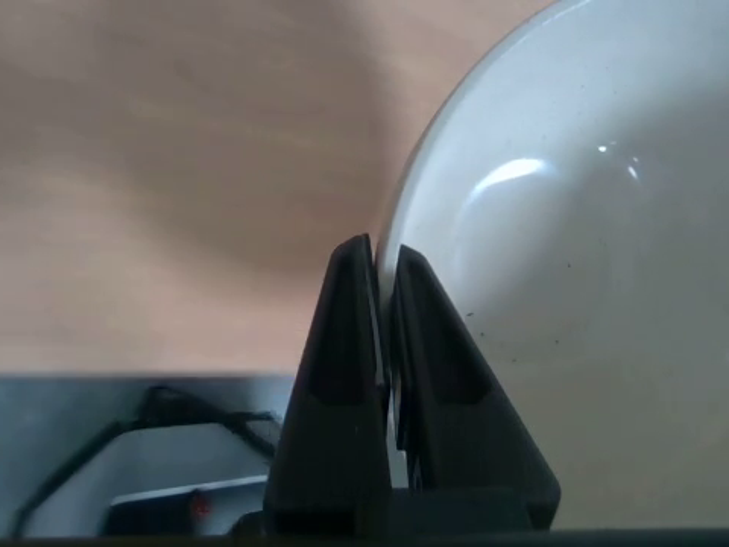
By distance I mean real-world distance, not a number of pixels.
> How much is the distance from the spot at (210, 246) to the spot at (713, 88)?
6.1 inches
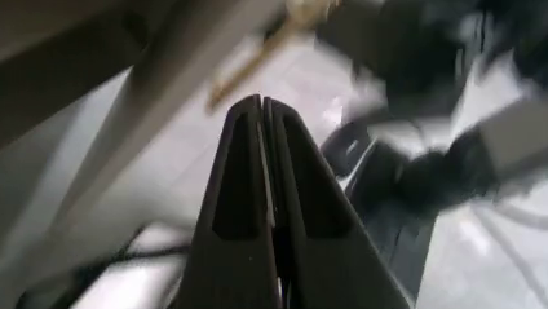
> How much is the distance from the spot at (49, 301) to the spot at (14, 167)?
11.9 inches
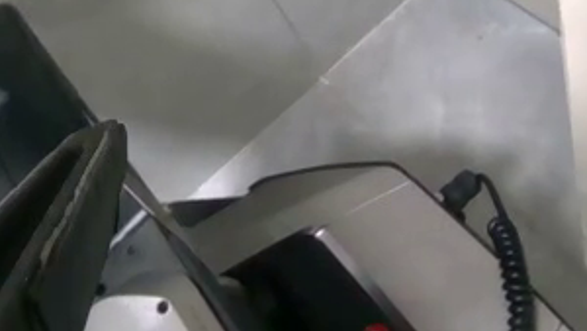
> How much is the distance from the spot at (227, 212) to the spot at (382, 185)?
6.6 inches
